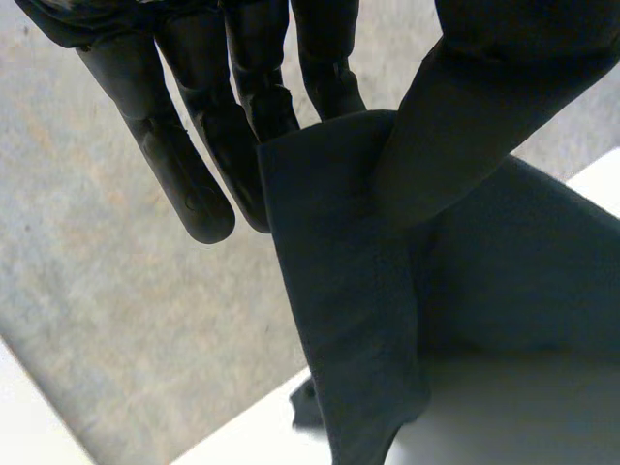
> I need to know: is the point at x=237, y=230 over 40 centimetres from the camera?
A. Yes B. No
A. Yes
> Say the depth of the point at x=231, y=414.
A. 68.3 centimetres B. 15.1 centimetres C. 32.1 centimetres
A. 68.3 centimetres
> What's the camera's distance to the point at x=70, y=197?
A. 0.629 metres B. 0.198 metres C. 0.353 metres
A. 0.629 metres
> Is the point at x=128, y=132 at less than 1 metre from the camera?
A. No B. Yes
B. Yes
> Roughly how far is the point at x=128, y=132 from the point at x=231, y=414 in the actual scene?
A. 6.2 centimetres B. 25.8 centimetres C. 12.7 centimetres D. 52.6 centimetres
D. 52.6 centimetres
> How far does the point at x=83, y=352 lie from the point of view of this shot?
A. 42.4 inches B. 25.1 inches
B. 25.1 inches
